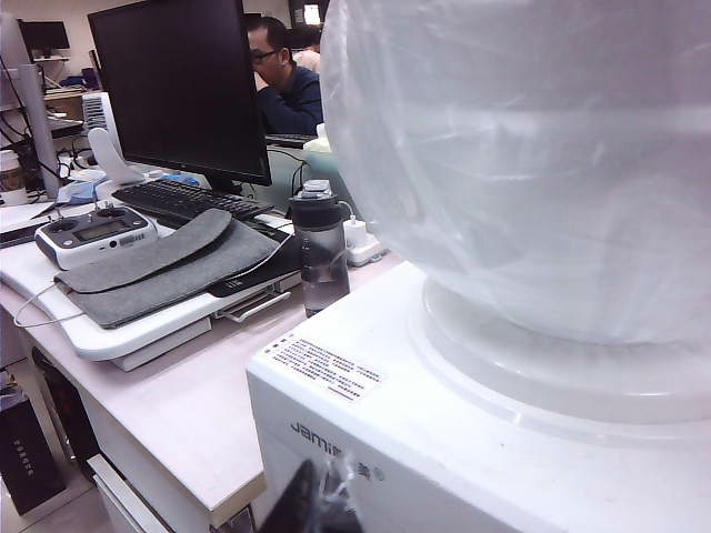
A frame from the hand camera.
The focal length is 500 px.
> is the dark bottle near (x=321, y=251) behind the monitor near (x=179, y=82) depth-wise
nope
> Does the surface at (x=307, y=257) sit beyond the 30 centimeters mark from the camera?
yep
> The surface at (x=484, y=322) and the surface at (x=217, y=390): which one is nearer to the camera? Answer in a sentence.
Between the surface at (x=484, y=322) and the surface at (x=217, y=390), the one closer to the camera is the surface at (x=484, y=322).
